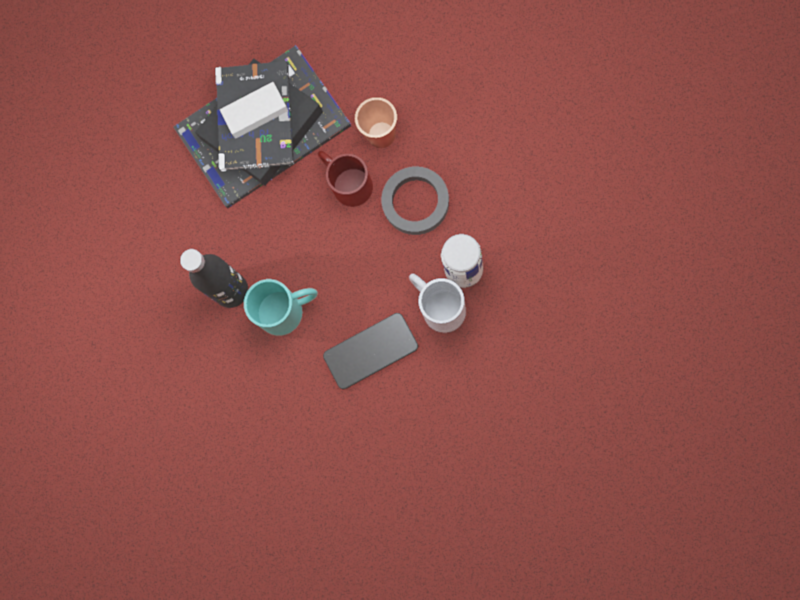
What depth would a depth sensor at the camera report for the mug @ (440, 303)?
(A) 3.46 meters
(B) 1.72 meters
B

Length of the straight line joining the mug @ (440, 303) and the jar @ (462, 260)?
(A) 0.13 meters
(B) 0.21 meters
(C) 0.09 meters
A

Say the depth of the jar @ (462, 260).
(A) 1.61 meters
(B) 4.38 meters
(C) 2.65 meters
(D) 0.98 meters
A

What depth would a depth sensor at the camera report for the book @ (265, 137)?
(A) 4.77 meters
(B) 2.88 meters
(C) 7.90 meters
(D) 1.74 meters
D

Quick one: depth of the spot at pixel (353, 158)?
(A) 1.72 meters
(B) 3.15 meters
A

